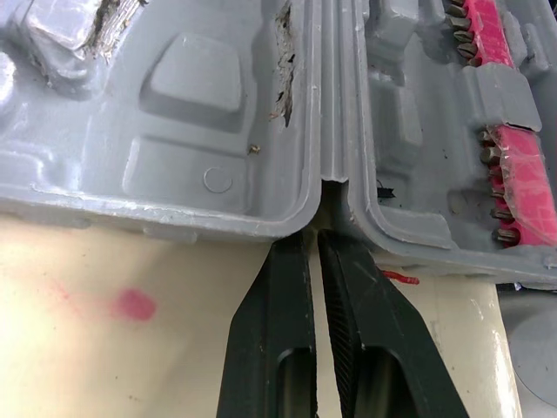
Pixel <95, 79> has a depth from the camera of 3.5 inches.
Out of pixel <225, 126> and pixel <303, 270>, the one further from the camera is pixel <225, 126>.
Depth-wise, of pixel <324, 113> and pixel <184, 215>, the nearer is pixel <184, 215>.
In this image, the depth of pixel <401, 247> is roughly 3.4 inches.
